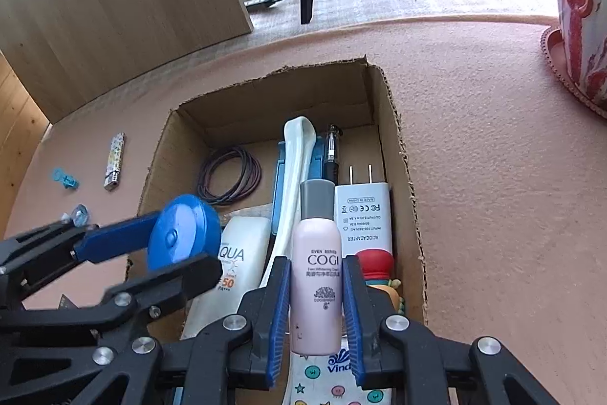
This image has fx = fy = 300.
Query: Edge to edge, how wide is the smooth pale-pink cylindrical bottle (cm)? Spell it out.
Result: Two centimetres.
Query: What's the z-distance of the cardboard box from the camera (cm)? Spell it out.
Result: Twenty-two centimetres.
